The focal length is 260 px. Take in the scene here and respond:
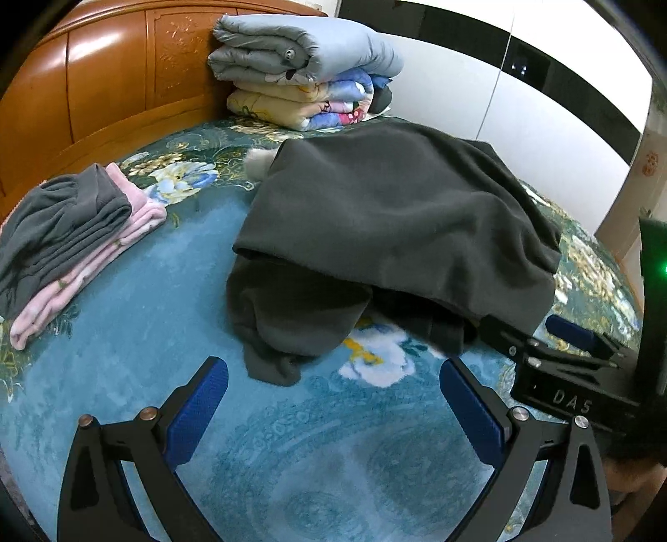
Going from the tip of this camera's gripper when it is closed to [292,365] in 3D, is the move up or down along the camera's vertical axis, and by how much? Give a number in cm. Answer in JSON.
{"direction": "down", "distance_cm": 3.8}

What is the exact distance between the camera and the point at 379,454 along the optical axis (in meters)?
0.19

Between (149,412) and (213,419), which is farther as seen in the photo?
(213,419)

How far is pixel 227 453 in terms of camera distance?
0.560 ft

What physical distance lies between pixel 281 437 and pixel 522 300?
29.5 cm

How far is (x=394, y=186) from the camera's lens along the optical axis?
211 millimetres

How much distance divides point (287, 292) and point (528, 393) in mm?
206

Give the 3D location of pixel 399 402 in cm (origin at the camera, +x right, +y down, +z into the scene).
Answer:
(6.7, 11.2, 22.7)

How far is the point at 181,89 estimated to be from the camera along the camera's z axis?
1.788ft

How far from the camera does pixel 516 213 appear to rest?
0.23m

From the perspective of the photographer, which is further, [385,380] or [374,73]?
[374,73]

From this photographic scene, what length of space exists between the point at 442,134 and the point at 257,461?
0.37 meters

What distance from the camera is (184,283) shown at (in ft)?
0.92

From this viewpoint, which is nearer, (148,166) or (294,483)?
(294,483)

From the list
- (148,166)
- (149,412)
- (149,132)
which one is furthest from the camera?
(149,132)

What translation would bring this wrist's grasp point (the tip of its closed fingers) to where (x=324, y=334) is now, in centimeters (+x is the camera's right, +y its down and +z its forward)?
(-0.6, 0.8, 9.8)

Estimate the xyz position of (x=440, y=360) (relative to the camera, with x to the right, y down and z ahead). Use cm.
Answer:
(12.3, 8.2, 26.3)

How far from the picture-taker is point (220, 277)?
29.6 centimetres

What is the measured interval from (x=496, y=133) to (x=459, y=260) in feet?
4.66

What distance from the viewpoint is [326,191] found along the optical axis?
19.4 cm

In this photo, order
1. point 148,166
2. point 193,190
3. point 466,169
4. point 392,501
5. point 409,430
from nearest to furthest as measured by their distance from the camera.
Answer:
point 392,501 < point 409,430 < point 466,169 < point 193,190 < point 148,166

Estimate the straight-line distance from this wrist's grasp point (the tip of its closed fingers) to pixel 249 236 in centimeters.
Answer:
10.1

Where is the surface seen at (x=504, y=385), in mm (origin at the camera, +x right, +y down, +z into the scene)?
(211, 119, 246)

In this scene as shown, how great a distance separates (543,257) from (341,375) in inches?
11.22

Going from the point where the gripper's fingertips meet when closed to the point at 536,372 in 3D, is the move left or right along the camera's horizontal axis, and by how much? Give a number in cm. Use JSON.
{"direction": "right", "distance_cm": 9.1}

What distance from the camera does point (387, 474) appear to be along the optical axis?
17.7cm

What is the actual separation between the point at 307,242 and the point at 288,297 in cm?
7.6
